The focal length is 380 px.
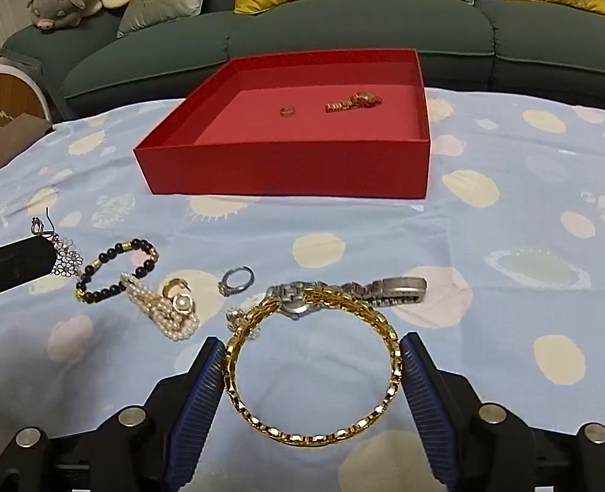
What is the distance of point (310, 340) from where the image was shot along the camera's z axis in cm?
20.1

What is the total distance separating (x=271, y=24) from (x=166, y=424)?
1063 mm

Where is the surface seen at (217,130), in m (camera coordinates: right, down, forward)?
(-0.095, -0.129, 0.403)

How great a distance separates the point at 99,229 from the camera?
0.308 metres

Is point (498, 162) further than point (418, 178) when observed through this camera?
Yes

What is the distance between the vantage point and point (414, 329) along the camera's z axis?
19.4 centimetres

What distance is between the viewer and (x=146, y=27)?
48.32 inches

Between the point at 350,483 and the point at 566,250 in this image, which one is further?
the point at 566,250

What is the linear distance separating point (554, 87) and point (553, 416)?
936mm

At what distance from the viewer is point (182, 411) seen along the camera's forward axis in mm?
77

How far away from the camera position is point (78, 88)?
1094 millimetres

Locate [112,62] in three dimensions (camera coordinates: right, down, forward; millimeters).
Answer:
(-641, -613, 1043)

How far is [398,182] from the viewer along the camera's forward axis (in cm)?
26.2

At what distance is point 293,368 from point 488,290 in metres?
0.121

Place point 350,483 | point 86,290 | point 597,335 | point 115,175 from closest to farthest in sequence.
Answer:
point 350,483 → point 597,335 → point 86,290 → point 115,175

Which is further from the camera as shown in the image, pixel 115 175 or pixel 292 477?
pixel 115 175

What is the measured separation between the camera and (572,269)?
0.199 meters

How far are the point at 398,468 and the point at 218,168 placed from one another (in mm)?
243

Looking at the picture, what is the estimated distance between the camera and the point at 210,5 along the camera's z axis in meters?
1.256

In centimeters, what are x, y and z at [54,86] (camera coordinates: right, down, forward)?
(-94.7, -60.3, 111.4)

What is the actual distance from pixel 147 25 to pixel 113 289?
1.416m

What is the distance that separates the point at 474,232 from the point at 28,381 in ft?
1.066

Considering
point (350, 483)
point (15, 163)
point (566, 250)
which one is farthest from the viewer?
point (15, 163)
